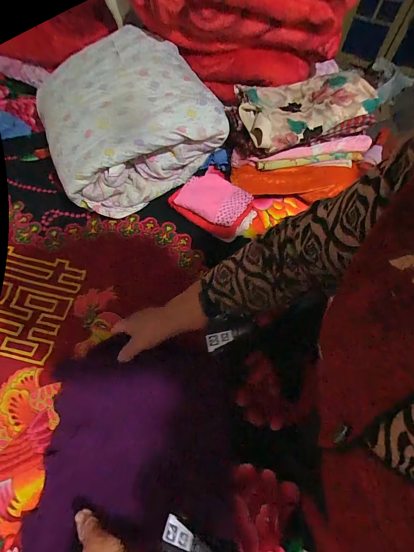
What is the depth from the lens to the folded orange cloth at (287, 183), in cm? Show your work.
Edge pixels: (230, 179), (358, 178)
True size parallel to the image plane: about 31.8 cm
Apparent size = sqrt((358 - 230)^2 + (179 - 178)^2) = 128 px
Focal length: about 280 px
Distance from the camera = focal length * true size / apparent size = 280 * 31.8 / 128 = 69.6 cm
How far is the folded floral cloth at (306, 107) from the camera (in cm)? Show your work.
Edge pixels: (240, 120), (378, 99)
True size parallel to the image plane: about 33.5 cm
Apparent size = sqrt((378 - 240)^2 + (120 - 99)^2) = 140 px
Distance from the camera = focal length * true size / apparent size = 280 * 33.5 / 140 = 67.0 cm
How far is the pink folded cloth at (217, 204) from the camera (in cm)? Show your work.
Edge pixels: (183, 185), (245, 229)
True size parallel to the image plane: about 18.7 cm
Apparent size = sqrt((245 - 183)^2 + (229 - 185)^2) = 76 px
Distance from the camera = focal length * true size / apparent size = 280 * 18.7 / 76 = 68.9 cm
